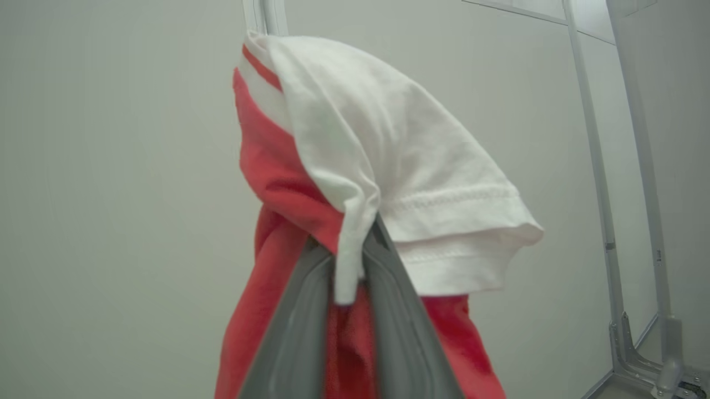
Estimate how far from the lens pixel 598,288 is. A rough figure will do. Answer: 0.82 m
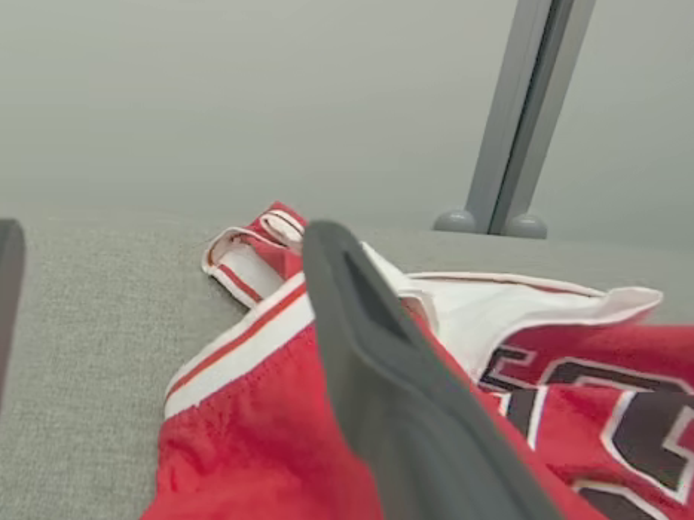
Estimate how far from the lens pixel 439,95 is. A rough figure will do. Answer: 0.69 m
